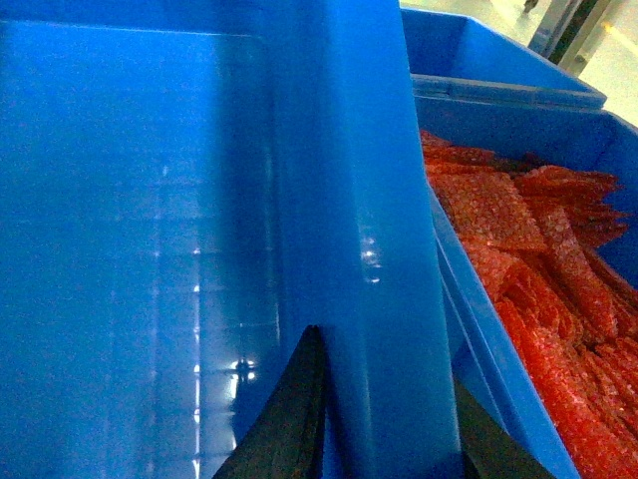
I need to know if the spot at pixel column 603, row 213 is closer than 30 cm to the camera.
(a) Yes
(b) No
b

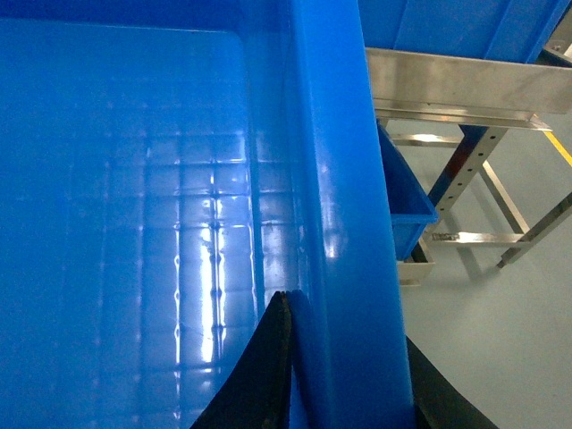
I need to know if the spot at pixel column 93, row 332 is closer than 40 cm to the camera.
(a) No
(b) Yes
b

